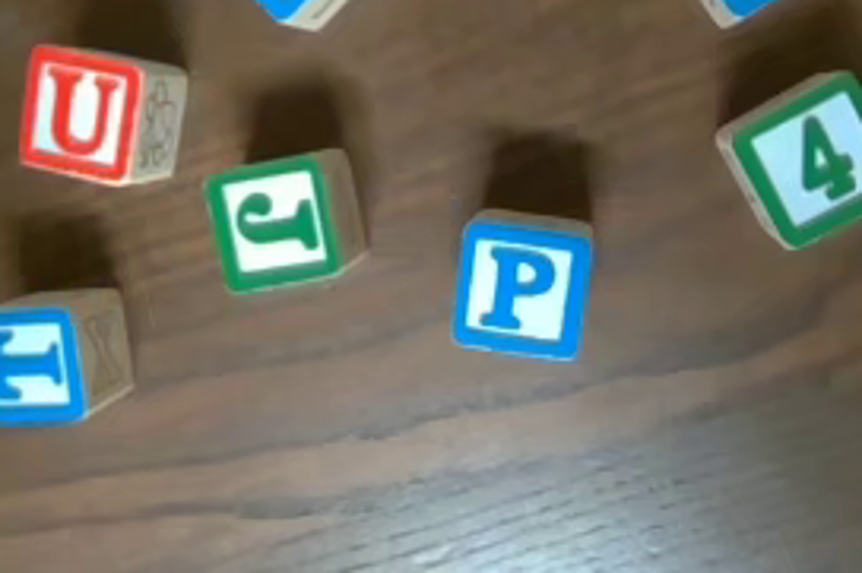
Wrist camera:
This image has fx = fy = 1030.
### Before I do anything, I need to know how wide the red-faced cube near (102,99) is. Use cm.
3.8 centimetres

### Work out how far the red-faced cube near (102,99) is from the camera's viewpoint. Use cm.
25.3 centimetres

